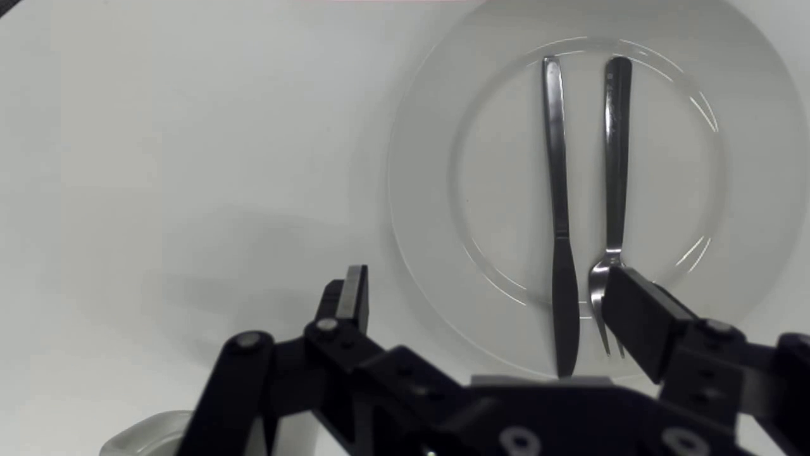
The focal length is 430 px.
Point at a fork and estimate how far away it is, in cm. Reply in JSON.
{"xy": [620, 65], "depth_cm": 27.6}
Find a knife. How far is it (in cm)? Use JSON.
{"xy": [564, 274], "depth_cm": 27.6}
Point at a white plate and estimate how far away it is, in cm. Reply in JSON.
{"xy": [718, 124], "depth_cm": 27.7}
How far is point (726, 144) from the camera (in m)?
0.28
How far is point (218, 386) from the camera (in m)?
0.09
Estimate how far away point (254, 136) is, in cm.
29.9
